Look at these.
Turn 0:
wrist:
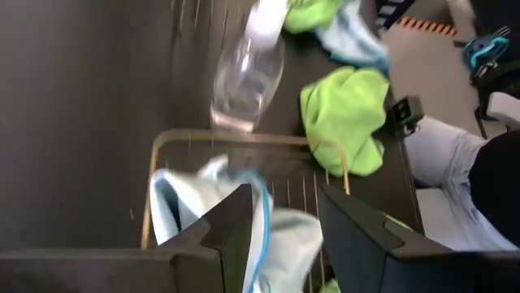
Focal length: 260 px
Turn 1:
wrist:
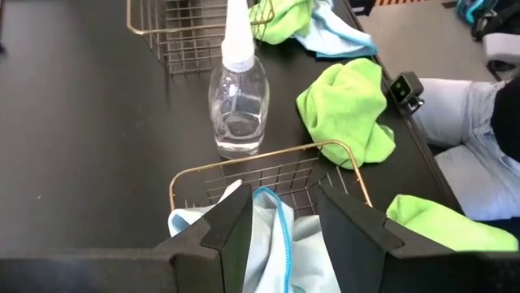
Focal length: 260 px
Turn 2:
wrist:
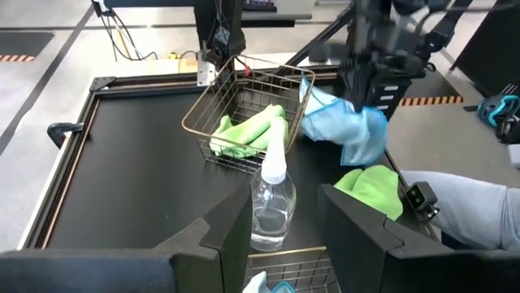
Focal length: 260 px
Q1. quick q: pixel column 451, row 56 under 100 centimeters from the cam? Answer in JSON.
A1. {"result": false}

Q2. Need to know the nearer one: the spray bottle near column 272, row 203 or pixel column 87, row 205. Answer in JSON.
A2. {"result": "spray bottle near column 272, row 203"}

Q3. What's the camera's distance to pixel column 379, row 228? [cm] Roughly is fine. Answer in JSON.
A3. {"result_cm": 7}

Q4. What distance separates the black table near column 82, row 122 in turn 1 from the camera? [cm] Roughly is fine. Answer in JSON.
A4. {"result_cm": 45}

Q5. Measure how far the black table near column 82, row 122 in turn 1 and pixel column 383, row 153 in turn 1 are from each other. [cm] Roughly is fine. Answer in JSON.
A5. {"result_cm": 52}

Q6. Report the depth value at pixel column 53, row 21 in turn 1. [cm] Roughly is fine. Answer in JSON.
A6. {"result_cm": 53}

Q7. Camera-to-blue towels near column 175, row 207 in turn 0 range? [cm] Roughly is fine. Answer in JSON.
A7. {"result_cm": 24}

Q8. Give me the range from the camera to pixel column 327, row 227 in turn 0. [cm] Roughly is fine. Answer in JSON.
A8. {"result_cm": 9}

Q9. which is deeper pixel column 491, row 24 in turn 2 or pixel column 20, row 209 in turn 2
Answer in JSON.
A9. {"result": "pixel column 491, row 24 in turn 2"}

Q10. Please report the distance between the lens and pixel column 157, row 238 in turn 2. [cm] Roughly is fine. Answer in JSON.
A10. {"result_cm": 49}

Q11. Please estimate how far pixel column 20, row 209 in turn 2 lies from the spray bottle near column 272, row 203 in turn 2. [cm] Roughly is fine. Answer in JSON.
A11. {"result_cm": 168}

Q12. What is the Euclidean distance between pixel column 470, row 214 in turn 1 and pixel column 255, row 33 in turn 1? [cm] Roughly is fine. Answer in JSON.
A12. {"result_cm": 70}

